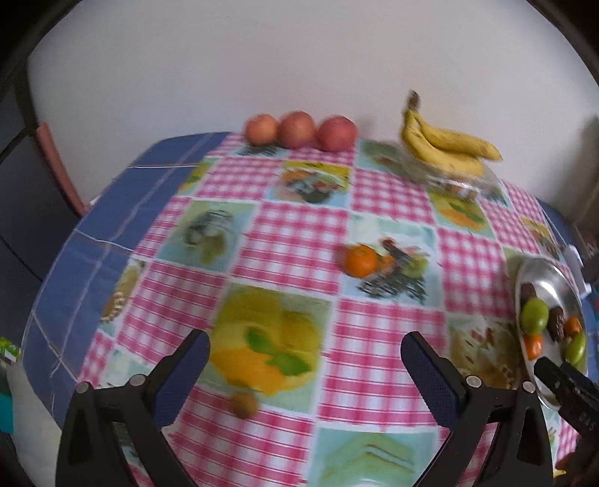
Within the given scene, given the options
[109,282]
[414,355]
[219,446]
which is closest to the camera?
[414,355]

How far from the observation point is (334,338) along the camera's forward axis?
207 millimetres

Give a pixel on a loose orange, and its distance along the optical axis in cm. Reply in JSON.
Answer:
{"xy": [360, 260], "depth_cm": 22.4}

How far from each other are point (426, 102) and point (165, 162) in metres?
0.577

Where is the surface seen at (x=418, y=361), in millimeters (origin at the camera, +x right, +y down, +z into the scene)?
(49, 41, 82)

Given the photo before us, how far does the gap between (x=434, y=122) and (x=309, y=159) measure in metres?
0.282

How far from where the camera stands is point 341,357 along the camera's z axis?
196 millimetres

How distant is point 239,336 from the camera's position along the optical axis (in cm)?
20.8

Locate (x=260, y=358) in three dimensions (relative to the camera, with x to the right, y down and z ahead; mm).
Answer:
(-40, 87, 196)

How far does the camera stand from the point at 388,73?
307 mm

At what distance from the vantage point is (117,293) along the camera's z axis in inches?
9.17

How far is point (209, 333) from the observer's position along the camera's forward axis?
0.209 m

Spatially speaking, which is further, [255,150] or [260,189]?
[255,150]

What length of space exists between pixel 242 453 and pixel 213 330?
0.406 feet

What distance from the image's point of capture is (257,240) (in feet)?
0.903

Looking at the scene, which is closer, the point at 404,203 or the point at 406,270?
the point at 406,270

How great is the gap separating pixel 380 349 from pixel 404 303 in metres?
0.057

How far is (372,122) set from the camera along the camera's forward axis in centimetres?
40.3

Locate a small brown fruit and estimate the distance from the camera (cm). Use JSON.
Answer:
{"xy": [243, 404], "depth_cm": 15.5}
